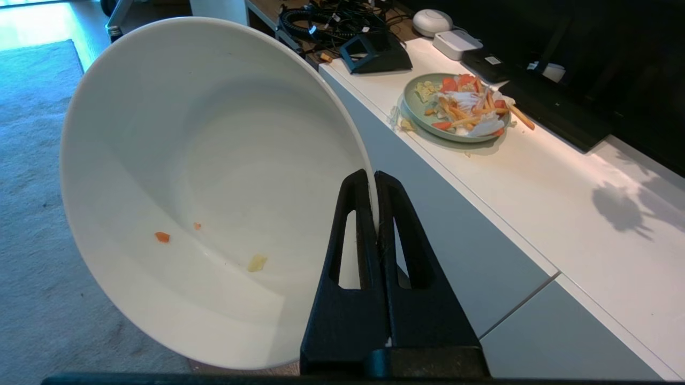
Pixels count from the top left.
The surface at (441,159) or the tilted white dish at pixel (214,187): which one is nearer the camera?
The tilted white dish at pixel (214,187).
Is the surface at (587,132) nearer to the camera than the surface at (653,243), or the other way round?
The surface at (653,243).
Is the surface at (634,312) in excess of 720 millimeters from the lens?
No.
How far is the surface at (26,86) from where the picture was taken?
1230 millimeters.
